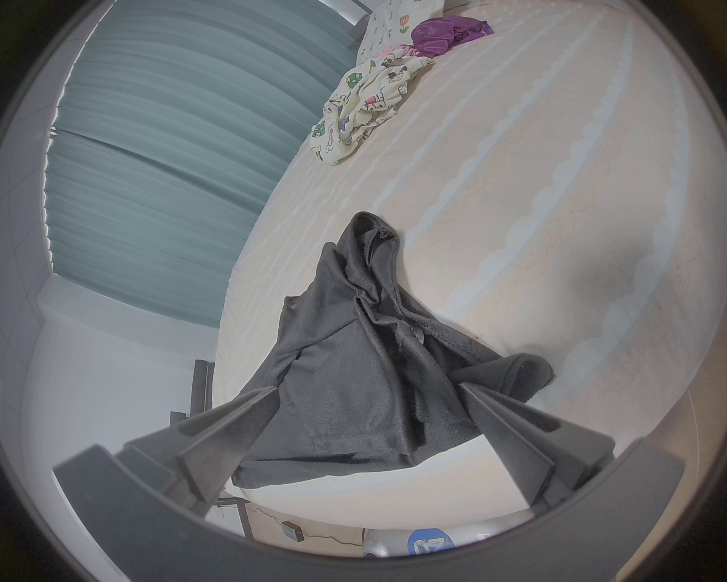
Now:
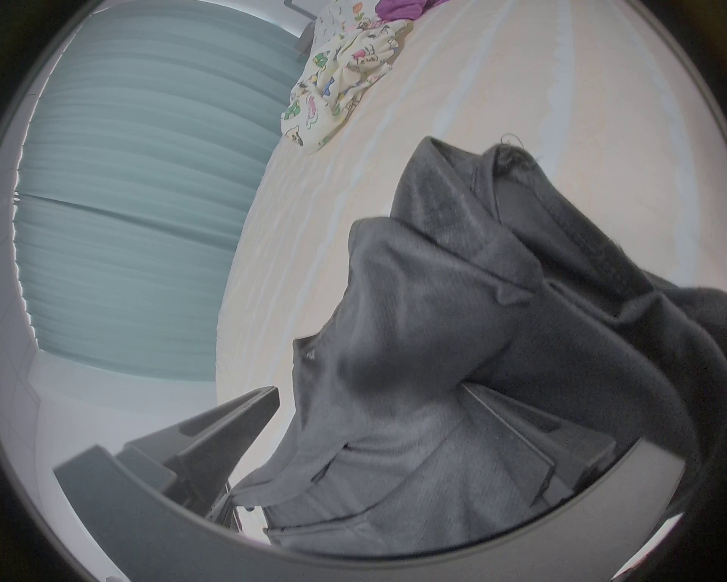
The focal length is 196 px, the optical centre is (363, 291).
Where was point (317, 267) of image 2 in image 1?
[309, 258]
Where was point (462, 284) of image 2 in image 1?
[347, 288]
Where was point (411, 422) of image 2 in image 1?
[322, 343]
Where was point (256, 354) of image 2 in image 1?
[261, 305]
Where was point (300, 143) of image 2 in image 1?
[321, 159]
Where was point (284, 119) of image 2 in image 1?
[312, 135]
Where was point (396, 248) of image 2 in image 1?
[329, 266]
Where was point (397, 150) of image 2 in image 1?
[363, 201]
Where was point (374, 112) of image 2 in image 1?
[368, 157]
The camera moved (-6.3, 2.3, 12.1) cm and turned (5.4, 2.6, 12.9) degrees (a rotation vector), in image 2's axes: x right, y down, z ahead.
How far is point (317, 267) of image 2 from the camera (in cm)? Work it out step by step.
Match in image 1: (309, 258)
Lens distortion: small
Corrected for the turn = (309, 258) rotated by (-5.4, -2.6, -12.9) degrees = (296, 290)
Parallax in y = 290 − 267 = 23 px
Pixels from centre = 290 − 291 = -1 px
Depth = (focal length × move down − pixels from centre × move ahead) ÷ parallax = (196 × 2.3 − (-1) × 12.1) ÷ 23 = (450.8 − (-12.1)) ÷ 23 = 462.9 ÷ 23 = 20.1 cm
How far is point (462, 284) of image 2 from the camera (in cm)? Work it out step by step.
Match in image 1: (347, 288)
Lens distortion: too large to triangulate
Depth ≈ 7.5 cm
